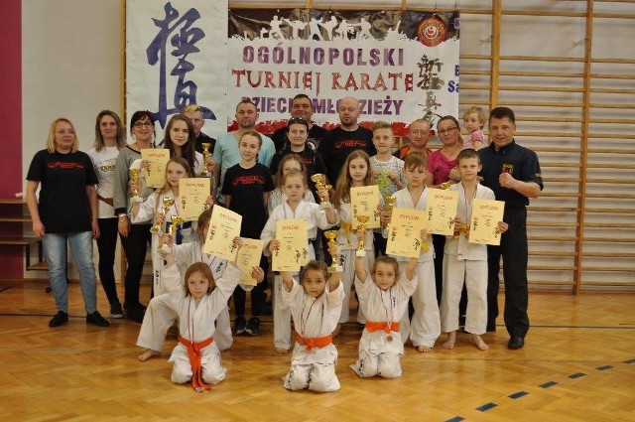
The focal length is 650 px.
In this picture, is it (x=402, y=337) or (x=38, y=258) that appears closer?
(x=402, y=337)

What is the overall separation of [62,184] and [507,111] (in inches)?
139

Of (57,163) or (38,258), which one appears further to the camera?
(38,258)

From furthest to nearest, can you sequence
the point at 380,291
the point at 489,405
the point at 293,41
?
the point at 293,41
the point at 380,291
the point at 489,405

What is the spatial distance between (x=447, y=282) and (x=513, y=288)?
0.51 meters

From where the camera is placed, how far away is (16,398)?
3.68 m

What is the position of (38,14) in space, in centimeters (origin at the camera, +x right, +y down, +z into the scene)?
(-302, -213, 701)

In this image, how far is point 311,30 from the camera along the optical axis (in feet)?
22.5

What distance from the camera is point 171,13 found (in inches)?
268

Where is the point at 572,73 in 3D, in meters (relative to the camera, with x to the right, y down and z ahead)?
(2.81, -1.51, 7.12)

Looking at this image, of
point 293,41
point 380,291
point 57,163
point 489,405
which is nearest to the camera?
point 489,405

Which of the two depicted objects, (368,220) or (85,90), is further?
(85,90)

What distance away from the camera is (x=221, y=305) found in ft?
13.9

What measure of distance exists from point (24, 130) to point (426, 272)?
4.82 metres

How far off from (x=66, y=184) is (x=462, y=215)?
313 centimetres

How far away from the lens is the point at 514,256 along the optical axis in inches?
194

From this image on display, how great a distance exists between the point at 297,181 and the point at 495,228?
4.85ft

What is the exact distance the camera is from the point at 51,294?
6711 mm

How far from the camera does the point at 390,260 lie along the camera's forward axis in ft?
14.5

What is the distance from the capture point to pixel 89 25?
277 inches

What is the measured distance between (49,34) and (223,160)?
3001mm

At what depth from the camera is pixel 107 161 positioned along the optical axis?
5.50m

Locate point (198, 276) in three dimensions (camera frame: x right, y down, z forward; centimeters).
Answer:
(-76, 42, 417)
